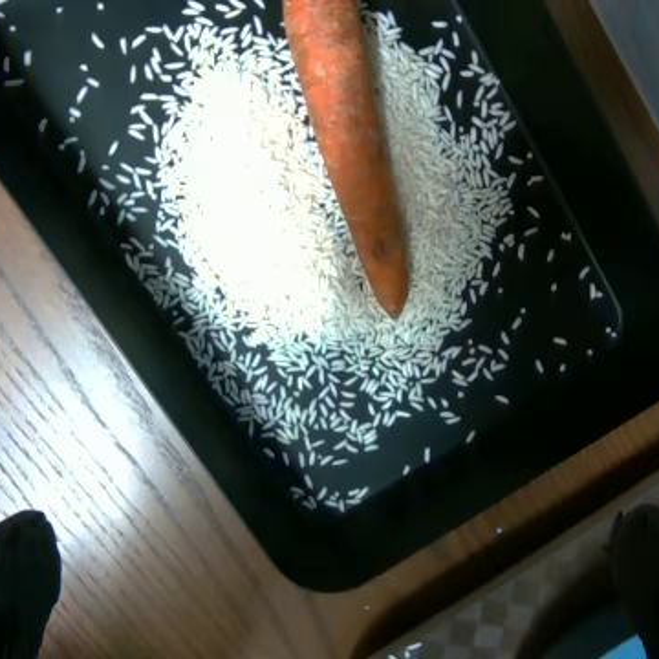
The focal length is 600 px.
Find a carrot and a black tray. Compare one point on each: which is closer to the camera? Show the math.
Carrot: pixel (324, 30), depth ≈ 20.4 cm
Black tray: pixel (334, 550), depth ≈ 25.1 cm
Comparison: 20.4 < 25.1
Closer to the camera: carrot
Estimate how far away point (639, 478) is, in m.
0.27
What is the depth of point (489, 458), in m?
0.25
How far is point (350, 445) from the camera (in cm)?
25.9
